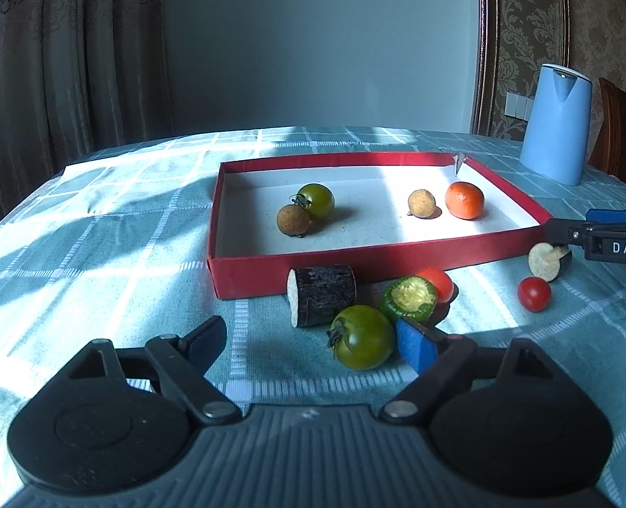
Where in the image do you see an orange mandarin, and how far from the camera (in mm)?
(464, 200), 282 mm

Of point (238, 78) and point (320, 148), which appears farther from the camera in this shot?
point (238, 78)

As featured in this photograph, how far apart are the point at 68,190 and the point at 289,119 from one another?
913 mm

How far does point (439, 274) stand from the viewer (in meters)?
0.19

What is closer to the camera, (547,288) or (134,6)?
(547,288)

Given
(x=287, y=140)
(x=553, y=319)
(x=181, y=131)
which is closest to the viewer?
(x=553, y=319)

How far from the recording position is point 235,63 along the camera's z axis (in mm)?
1008

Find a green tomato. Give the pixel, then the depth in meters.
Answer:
[317,200], 0.263 meters

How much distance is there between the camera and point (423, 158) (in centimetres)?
37.4

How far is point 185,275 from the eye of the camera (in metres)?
0.22

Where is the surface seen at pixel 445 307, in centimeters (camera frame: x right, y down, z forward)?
(9.0, 3.7, 19.6)

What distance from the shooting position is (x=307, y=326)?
0.18m

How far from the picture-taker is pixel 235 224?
0.28 meters

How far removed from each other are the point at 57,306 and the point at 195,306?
0.12 metres

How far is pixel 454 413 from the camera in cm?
5.6

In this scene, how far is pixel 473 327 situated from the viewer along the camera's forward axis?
0.18 m

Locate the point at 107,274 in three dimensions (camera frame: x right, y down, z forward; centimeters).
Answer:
(-16.7, 1.8, 21.3)

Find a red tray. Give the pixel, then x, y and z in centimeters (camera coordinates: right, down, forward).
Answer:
[403,258], at (6.1, 0.3, 20.6)

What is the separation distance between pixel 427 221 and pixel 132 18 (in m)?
1.23

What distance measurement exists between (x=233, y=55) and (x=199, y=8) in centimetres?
27.6

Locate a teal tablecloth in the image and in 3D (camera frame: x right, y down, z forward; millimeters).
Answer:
(111,231), at (-203, -21, 266)
